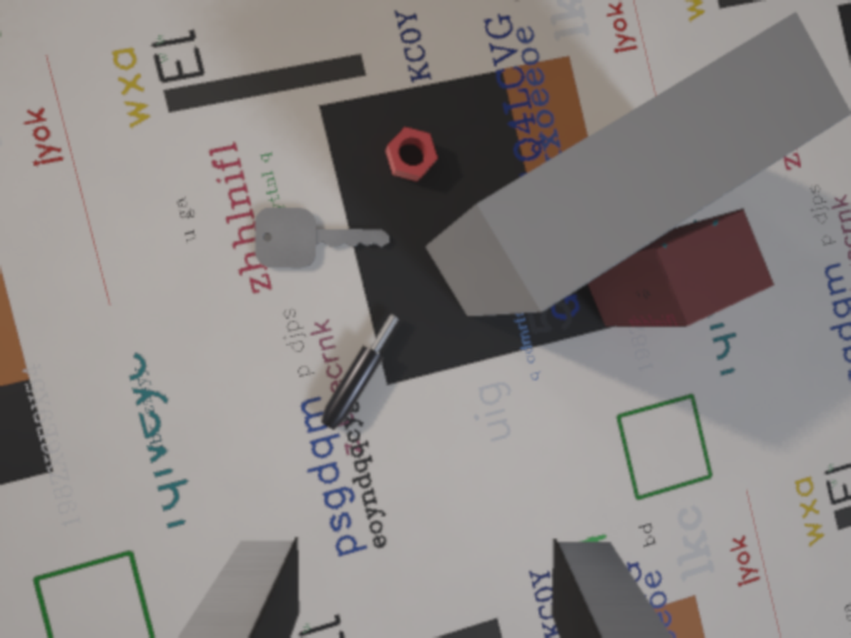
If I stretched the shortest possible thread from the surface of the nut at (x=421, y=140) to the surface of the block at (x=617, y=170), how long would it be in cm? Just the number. 2.7
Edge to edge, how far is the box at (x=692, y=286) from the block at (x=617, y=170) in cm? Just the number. 0.8
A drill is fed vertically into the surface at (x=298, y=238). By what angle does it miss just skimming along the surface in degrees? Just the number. 90
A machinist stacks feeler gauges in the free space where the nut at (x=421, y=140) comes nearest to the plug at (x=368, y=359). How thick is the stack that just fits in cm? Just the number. 6.2
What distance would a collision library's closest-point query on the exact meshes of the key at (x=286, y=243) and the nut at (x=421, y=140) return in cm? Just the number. 2.6
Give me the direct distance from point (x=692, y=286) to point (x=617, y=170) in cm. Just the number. 6.5
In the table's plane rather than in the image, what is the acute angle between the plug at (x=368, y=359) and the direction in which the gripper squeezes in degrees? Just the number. 59
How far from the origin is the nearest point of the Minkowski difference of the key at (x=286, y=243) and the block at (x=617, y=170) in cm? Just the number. 1.7
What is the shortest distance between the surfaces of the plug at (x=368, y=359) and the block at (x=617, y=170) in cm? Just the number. 2.9
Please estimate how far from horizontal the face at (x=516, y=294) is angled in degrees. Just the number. 90
